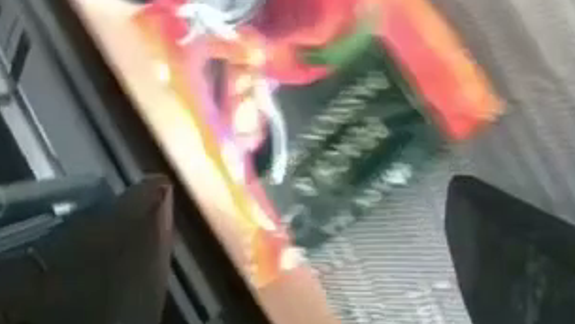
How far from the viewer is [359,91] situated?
0.11 meters

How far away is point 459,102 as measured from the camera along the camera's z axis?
104 mm

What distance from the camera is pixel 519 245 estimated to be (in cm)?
8.3

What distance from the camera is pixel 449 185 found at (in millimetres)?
107

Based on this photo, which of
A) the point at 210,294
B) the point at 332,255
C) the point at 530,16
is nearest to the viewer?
the point at 530,16

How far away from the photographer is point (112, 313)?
68 mm

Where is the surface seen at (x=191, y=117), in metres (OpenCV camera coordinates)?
(-0.023, -0.011, 0.147)

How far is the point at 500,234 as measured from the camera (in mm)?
87

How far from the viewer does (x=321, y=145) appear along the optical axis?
12.3 centimetres

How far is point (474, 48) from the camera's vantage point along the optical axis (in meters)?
0.10

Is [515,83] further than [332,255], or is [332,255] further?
[332,255]

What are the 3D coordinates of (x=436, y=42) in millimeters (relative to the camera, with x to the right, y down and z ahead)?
(25, -20, 103)

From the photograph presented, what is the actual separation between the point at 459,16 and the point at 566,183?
0.105 feet

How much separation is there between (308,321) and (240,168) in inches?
1.62

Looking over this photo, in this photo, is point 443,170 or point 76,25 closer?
point 443,170

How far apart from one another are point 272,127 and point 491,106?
1.85 inches
